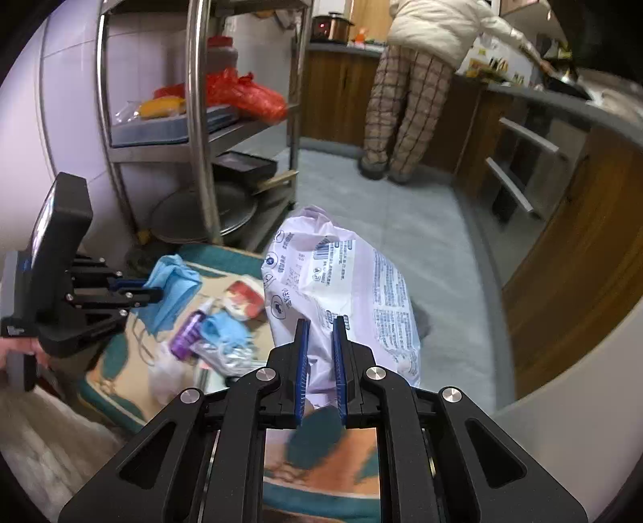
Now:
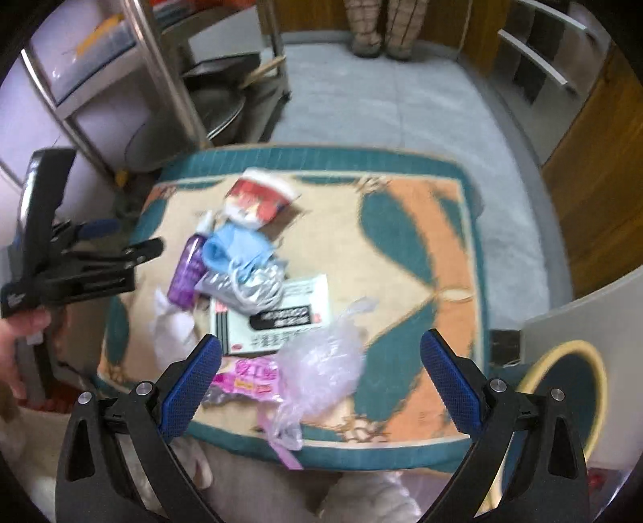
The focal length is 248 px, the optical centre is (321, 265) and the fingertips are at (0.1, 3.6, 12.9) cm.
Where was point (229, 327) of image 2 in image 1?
[209, 380]
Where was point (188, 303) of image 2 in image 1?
[182, 356]
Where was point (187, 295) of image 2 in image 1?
[182, 350]
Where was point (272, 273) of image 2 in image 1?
[247, 353]
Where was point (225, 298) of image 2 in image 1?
[210, 360]
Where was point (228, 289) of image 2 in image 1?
[214, 355]
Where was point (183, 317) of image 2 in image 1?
[177, 364]
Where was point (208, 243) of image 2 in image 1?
[207, 320]
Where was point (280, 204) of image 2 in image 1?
[262, 308]
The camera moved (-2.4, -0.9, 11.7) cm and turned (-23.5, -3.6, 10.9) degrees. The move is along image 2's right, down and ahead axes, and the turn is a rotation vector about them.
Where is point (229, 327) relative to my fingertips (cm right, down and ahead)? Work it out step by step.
In image 1: (209, 380)
Lens distortion: too large to triangulate
Depth ≈ 23.3 cm
Right of the camera ≈ -9.3 cm
Down from the camera ≈ 6.2 cm
Offset = (right, down, depth) − fingertips = (-9.3, 6.2, 23.3) − (0.1, 3.6, 12.9) = (-9.4, 2.6, 10.4) cm
Between the fingers? no
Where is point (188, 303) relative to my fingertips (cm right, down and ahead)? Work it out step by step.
In image 1: (182, 356)
Lens distortion: too large to triangulate
Depth ≈ 25.4 cm
Right of the camera ≈ -15.3 cm
Down from the camera ≈ 4.3 cm
Offset = (right, down, depth) − fingertips = (-15.3, 4.3, 25.4) − (0.1, 3.6, 12.9) = (-15.4, 0.7, 12.5) cm
Between the fingers? no
